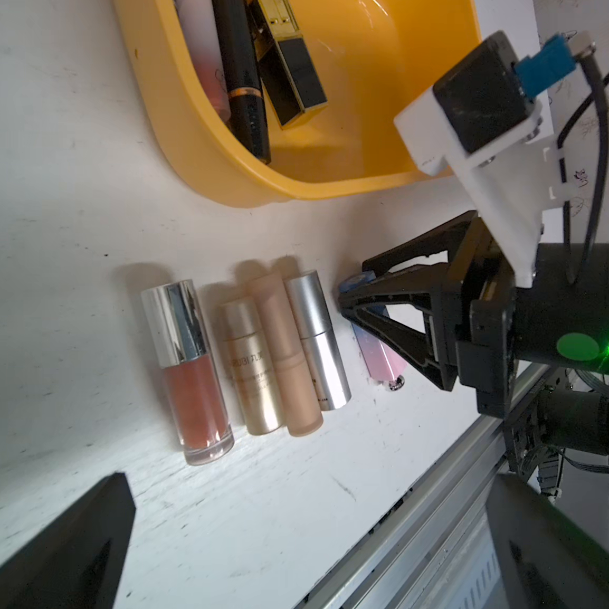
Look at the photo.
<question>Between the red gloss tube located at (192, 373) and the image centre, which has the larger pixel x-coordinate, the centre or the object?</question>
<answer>The centre</answer>
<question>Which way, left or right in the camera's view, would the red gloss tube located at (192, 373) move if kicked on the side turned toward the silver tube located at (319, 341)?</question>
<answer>Left</answer>
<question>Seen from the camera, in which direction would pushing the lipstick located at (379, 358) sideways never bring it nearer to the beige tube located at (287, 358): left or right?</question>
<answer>Right</answer>
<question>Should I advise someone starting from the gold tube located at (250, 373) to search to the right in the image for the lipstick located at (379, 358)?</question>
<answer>Yes</answer>
